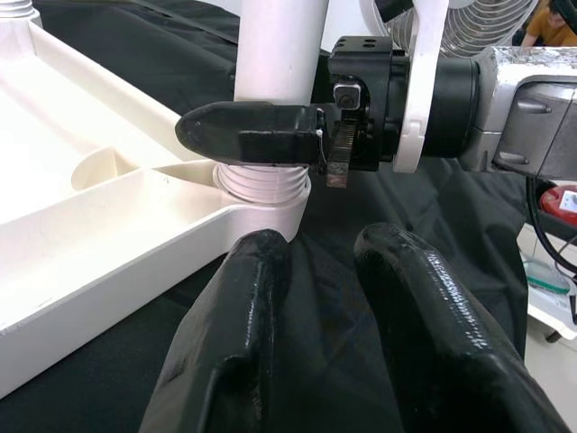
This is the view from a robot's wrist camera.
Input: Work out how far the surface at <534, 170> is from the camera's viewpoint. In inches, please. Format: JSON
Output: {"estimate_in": 6.1}
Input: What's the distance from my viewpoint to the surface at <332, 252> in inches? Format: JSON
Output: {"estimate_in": 9.6}
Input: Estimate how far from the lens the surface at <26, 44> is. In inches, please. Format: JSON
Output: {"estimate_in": 12.9}
